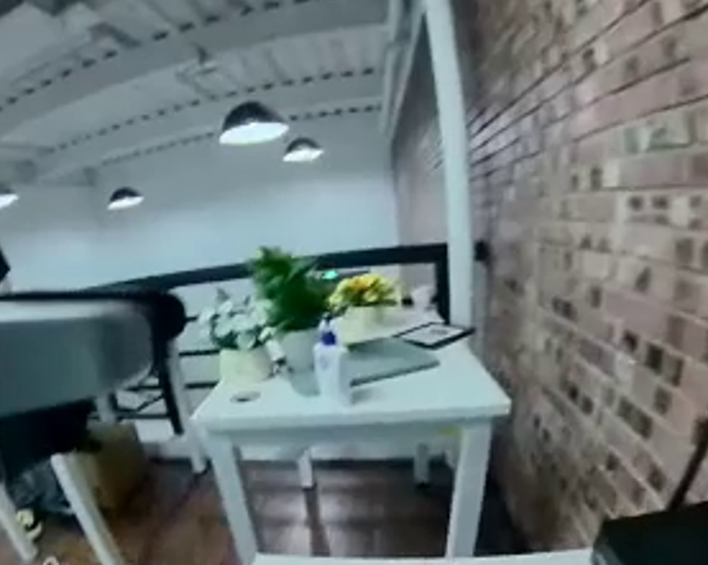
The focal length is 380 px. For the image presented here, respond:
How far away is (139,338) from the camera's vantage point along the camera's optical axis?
0.097 metres

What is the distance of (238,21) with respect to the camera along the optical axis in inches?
112.57

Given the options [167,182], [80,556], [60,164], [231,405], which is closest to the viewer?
[231,405]

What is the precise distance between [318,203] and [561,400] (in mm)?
5246

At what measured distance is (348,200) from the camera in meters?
5.827

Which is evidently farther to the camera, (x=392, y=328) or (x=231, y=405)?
(x=392, y=328)

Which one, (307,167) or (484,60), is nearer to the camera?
(484,60)

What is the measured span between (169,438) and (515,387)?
5.311 ft

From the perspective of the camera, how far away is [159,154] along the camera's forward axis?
580.1 centimetres

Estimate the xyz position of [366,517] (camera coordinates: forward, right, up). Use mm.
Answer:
(1310, 69, -896)

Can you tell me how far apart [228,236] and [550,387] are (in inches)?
223.09

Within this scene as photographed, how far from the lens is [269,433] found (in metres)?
0.658

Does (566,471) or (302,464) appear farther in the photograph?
(302,464)

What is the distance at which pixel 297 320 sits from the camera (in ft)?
2.748

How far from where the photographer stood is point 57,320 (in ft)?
0.271

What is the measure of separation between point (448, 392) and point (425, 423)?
84 millimetres

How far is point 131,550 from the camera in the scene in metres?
1.064

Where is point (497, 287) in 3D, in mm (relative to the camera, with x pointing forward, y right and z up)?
(1493, 553, -8)

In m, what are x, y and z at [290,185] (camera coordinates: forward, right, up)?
(5.828, -0.927, 1.470)

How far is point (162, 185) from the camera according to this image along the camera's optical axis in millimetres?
5873

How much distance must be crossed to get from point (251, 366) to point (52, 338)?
2.536 feet

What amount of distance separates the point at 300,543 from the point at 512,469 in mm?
824

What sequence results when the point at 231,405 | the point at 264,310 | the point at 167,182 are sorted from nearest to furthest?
the point at 231,405, the point at 264,310, the point at 167,182
